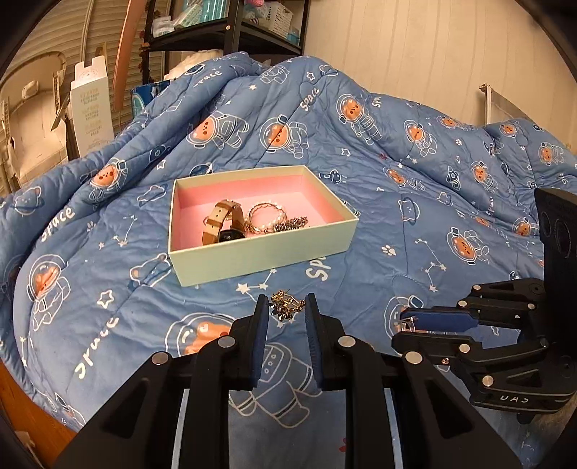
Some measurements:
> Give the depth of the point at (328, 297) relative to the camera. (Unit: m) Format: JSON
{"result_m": 0.211}
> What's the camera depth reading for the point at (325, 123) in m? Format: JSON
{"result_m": 0.446}
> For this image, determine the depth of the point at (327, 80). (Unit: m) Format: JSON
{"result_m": 0.398}
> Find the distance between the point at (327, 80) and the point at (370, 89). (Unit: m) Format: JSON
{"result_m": 0.938}
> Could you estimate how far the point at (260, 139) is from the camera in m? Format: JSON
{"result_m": 0.397}
